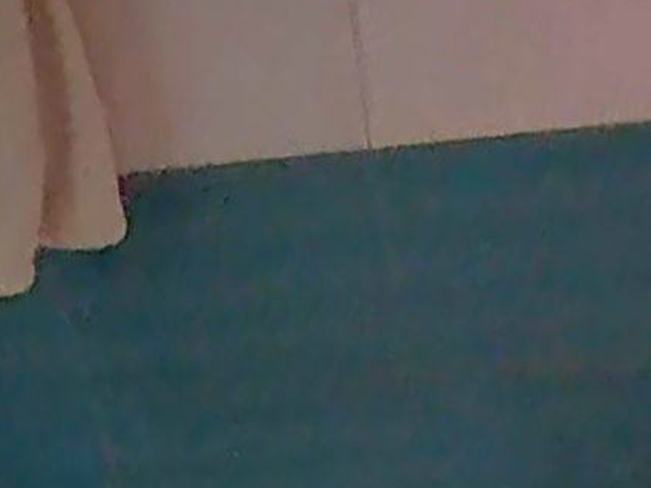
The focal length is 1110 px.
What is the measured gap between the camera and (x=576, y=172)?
966mm

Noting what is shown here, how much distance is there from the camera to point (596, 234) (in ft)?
3.299

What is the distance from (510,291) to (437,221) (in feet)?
0.316

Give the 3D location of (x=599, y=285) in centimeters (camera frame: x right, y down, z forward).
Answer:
(25.7, 3.9, 104.0)

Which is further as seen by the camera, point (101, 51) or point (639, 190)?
point (101, 51)

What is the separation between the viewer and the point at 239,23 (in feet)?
3.497

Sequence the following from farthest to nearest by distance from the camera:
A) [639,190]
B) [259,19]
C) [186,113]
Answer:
[186,113]
[259,19]
[639,190]

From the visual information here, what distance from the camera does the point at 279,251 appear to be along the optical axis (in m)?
1.059

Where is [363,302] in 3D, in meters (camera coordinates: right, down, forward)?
(0.037, 0.056, 1.074)

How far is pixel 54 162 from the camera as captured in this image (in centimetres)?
96.5

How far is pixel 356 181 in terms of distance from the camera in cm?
102.5

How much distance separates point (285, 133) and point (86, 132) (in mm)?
238

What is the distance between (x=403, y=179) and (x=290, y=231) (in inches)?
4.68

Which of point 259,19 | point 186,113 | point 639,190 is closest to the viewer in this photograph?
point 639,190

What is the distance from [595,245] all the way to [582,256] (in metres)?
0.022

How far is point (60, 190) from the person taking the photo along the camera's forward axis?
98.2 cm

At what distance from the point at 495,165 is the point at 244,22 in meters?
0.281

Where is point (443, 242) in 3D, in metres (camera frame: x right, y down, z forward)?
(0.110, -0.001, 1.030)

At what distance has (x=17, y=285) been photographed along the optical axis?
1002 mm

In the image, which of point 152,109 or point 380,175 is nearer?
point 380,175

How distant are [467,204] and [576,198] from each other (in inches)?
3.87

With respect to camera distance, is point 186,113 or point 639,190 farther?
point 186,113

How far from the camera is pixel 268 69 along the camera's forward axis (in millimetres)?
1085
